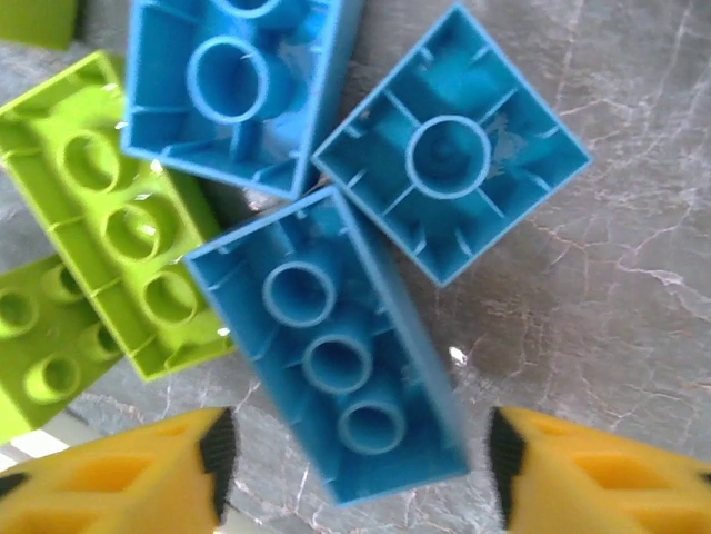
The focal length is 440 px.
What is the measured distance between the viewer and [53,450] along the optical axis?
5.18 inches

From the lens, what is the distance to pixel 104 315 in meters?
0.10

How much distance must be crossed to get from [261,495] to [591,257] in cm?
11.1

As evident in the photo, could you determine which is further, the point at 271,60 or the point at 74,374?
the point at 74,374

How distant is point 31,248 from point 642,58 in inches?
5.64

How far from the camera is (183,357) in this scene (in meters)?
0.10

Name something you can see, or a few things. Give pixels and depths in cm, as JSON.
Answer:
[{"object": "lime brick", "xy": [111, 223], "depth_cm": 9.1}, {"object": "square blue brick", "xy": [450, 156], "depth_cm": 8.2}, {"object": "long blue brick", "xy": [333, 356], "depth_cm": 9.0}]

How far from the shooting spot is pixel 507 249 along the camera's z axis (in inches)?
3.74

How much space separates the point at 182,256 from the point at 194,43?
4.3 centimetres

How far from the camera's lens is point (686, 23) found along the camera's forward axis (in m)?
0.08

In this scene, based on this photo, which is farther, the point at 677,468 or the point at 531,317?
the point at 531,317

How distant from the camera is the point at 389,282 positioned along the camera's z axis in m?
0.08

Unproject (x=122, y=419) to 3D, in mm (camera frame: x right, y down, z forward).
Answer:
(-69, 45, 124)

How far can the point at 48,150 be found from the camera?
90 millimetres

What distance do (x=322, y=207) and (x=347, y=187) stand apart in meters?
0.01

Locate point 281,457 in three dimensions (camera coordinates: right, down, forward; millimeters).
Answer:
(-22, 55, 122)

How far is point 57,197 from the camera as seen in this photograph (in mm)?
92
